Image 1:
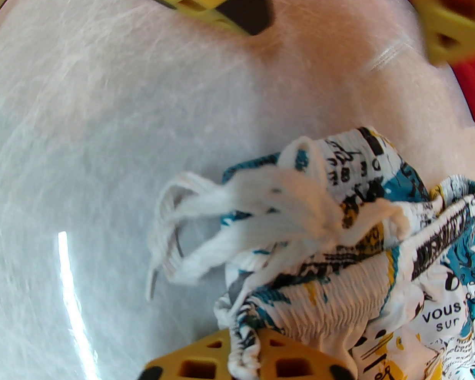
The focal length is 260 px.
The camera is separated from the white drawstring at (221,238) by 87 mm.
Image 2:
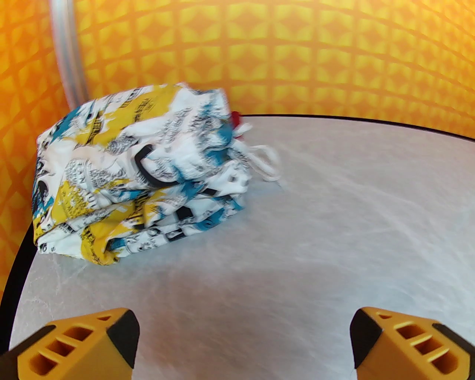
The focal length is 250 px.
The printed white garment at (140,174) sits 213 mm from the camera.
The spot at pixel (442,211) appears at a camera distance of 244 mm.
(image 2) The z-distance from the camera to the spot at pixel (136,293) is 198 mm.
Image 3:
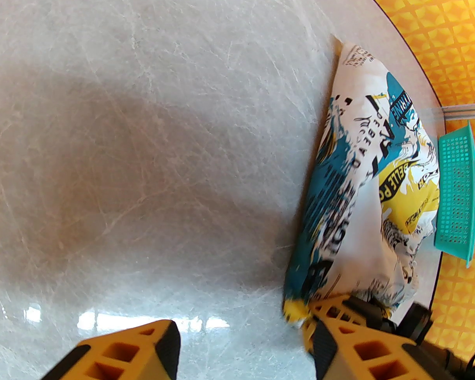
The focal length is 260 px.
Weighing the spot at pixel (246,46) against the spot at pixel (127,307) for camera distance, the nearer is the spot at pixel (127,307).
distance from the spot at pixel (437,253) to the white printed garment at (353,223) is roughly 551 mm
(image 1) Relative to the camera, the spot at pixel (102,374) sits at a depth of 77 mm.
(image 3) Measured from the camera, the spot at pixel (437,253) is 497 mm away.
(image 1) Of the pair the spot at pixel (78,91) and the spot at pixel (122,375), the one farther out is the spot at pixel (78,91).
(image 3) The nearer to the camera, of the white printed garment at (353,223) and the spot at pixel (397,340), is the spot at pixel (397,340).
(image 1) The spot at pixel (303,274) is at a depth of 89 mm.
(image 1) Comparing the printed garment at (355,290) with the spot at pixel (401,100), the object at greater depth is the spot at pixel (401,100).
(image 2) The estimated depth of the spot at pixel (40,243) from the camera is 200 mm.
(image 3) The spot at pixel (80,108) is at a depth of 113 mm.
